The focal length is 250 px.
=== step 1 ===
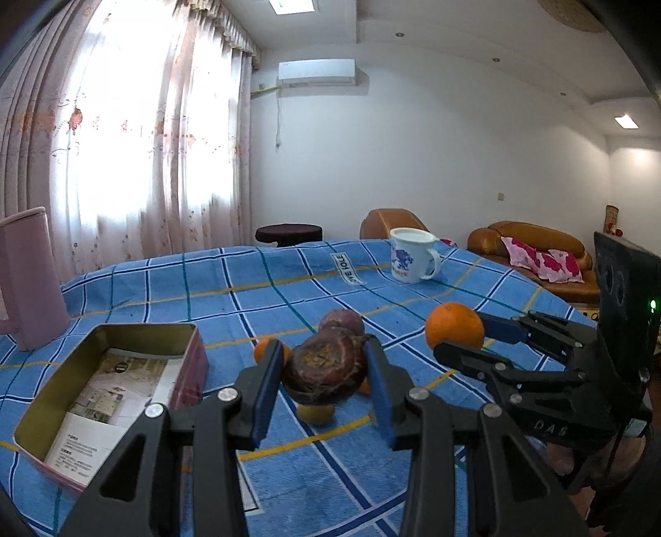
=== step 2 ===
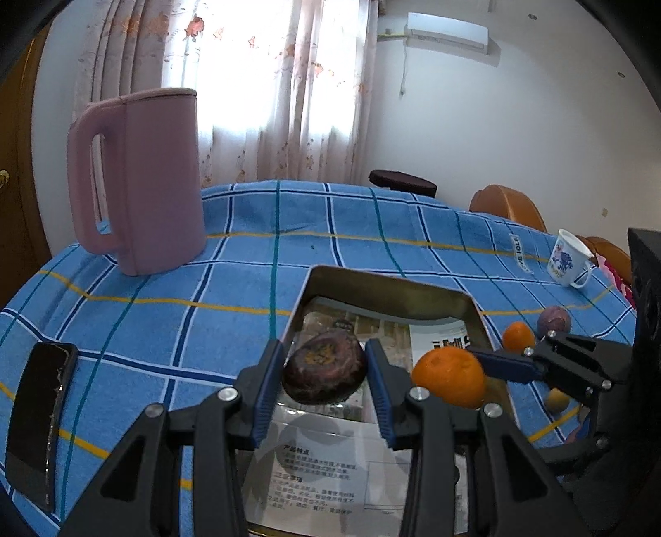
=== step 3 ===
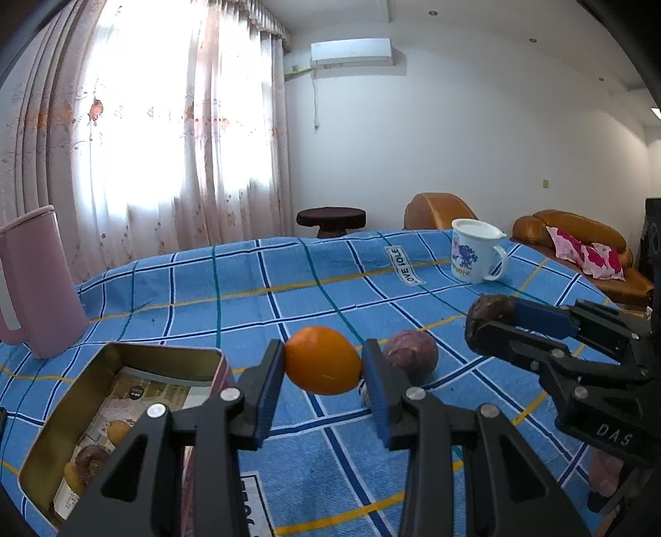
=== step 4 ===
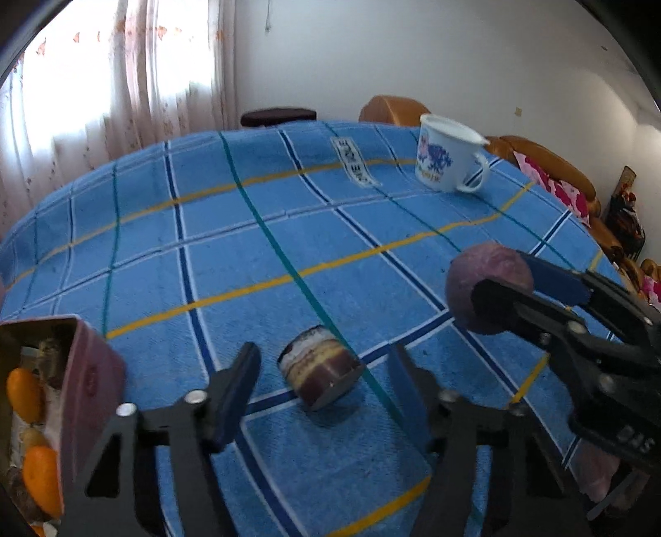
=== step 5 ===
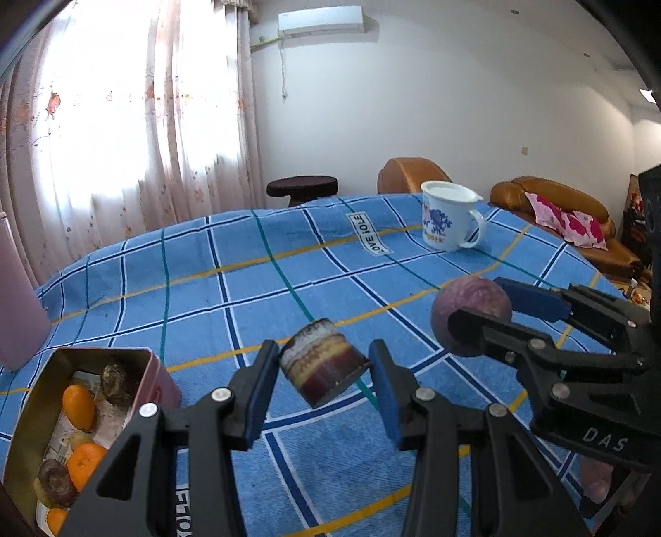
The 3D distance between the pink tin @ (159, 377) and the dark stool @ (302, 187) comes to 1.9 m.
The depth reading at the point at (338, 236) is 0.4 m.
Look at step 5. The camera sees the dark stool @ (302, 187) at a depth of 1.9 m.
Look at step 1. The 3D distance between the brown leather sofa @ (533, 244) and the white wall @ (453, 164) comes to 1.2 m.
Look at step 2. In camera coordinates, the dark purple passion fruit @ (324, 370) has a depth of 0.1 m.
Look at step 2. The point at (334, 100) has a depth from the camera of 1.6 m.
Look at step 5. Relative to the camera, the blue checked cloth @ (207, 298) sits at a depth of 0.3 m.
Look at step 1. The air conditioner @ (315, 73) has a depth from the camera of 1.9 m.
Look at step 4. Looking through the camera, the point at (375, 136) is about 0.3 m away.
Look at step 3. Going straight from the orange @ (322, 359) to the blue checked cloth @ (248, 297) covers 0.3 m.
